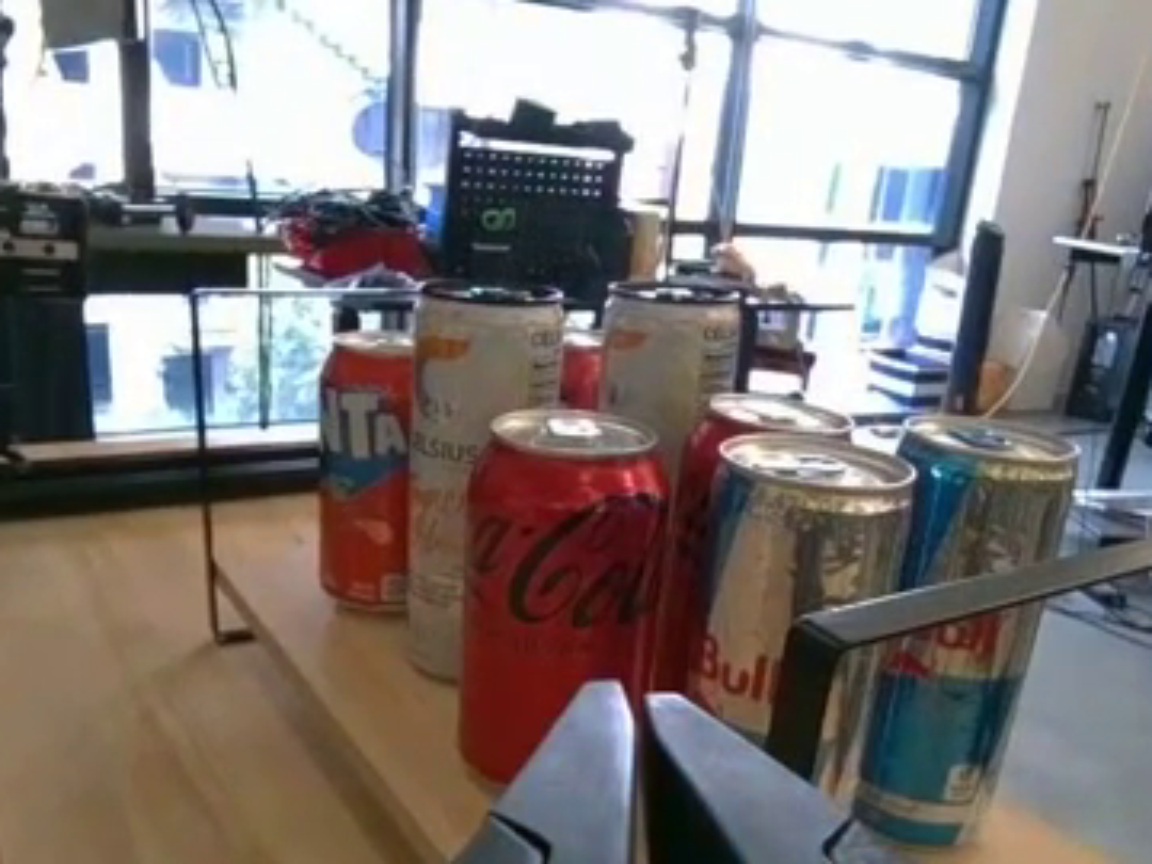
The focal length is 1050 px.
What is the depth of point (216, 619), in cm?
55.8
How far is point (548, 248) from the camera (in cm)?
254.0
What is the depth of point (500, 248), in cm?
246.6
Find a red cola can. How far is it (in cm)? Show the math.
Position in the image: (564, 484)
Endpoints: (464, 593), (649, 601)
Span in pixels = sqrt((649 - 464)^2 + (601 - 593)^2) = 185 px
Real span: about 6.0 cm
Distance from the camera = focal length * real span / span in pixels = 1050 * 6.0 / 185 = 34.1 cm
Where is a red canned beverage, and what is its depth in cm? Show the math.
Position in the image: (366, 376)
Endpoints: (366, 334), (366, 609)
Span in pixels = 609 - 334 = 275 px
Real span: about 12.3 cm
Distance from the camera = focal length * real span / span in pixels = 1050 * 12.3 / 275 = 47.0 cm
